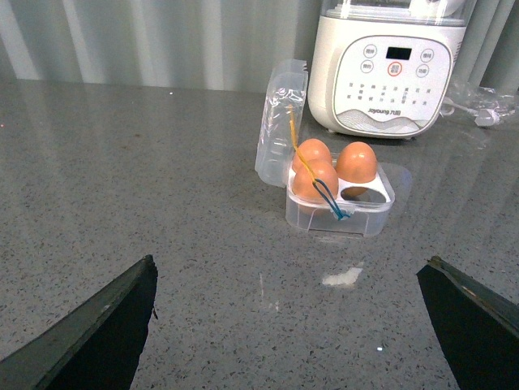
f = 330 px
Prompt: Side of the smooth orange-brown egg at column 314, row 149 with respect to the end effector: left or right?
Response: right

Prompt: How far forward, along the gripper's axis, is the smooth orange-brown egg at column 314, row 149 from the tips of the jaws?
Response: 225 mm

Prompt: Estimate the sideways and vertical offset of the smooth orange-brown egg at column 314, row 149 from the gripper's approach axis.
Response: right by 46 mm, down by 48 mm

